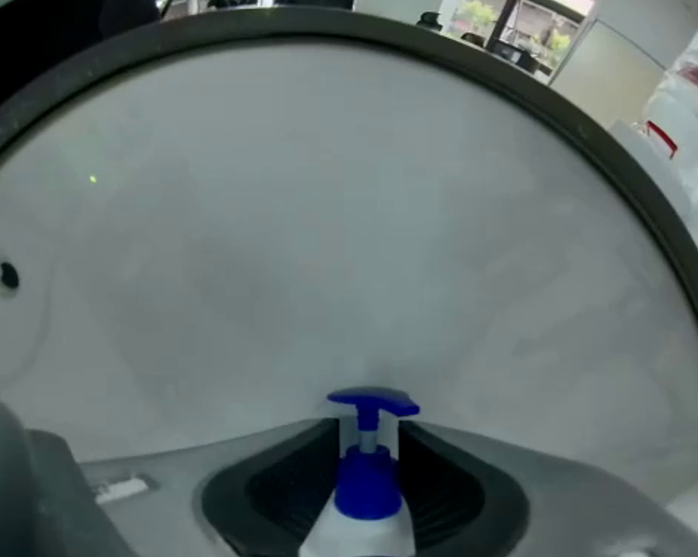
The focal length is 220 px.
A string stretched from the white sink basin at (340, 227) to the spot at pixel (486, 239) would measure 5.6 centimeters.
The depth of the white sink basin at (340, 227) is 8.0 centimeters.
The camera sees the spot at pixel (486, 239) at a depth of 7.7 centimeters.
